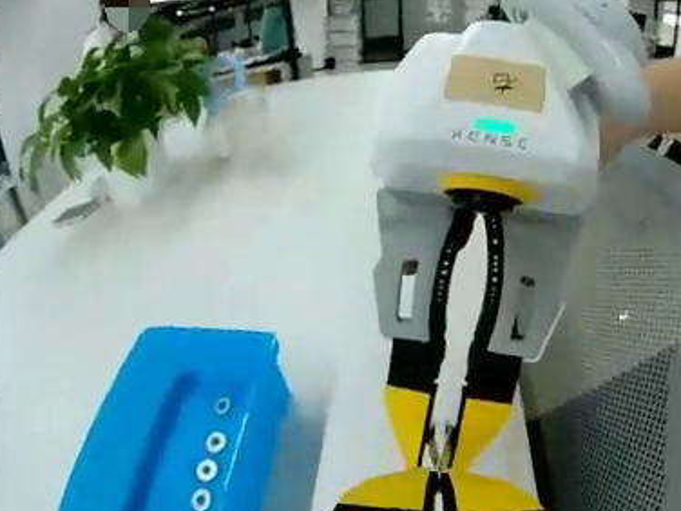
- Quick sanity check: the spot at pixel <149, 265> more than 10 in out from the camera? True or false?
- True
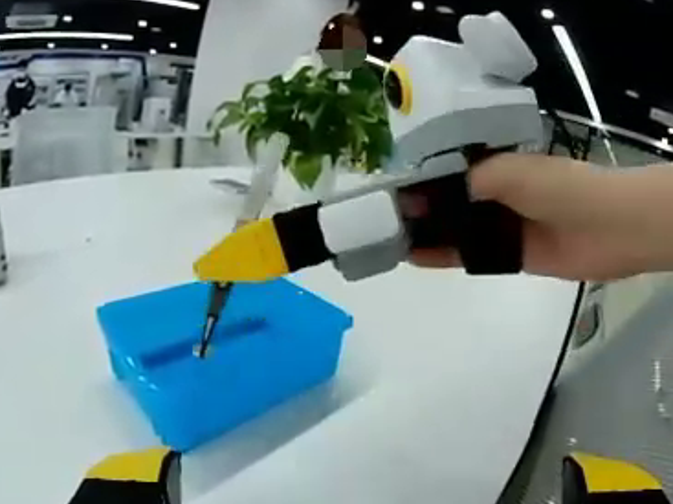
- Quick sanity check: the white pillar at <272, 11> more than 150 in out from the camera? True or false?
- False
